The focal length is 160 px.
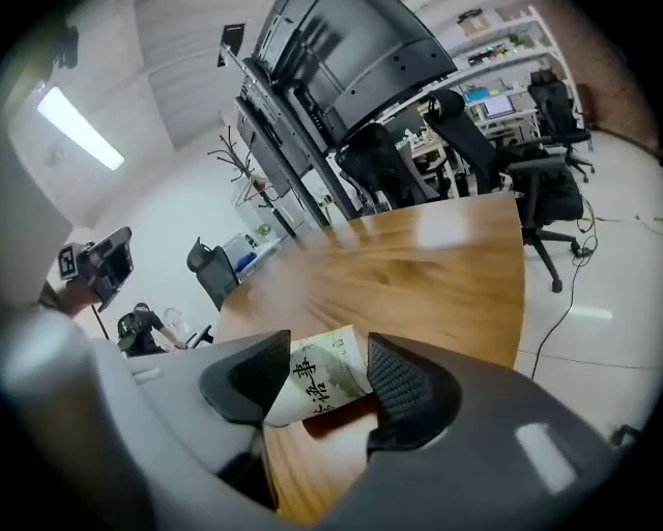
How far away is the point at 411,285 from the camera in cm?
16.6

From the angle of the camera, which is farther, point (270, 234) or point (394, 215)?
point (270, 234)

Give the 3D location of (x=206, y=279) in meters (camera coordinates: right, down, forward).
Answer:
(-0.966, 0.146, 1.017)

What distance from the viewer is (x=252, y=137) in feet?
2.156

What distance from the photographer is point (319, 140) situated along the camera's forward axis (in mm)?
485

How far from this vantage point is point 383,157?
0.797m

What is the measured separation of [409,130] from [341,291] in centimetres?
268.0

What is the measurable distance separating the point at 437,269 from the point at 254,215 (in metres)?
1.859

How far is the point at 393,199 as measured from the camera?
944 millimetres

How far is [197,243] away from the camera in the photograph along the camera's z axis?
35.26 inches

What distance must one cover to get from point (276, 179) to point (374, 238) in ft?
3.079

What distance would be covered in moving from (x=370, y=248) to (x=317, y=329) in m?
0.179

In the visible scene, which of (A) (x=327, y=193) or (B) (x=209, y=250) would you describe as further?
(A) (x=327, y=193)

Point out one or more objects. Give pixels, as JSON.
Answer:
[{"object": "cup", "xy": [313, 381]}]

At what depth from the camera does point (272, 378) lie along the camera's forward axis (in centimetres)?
7.1

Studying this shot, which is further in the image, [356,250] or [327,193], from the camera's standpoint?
[327,193]

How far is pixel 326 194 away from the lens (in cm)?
169.8

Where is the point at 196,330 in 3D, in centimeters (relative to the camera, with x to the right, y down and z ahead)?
(-207.6, 107.1, 183.5)
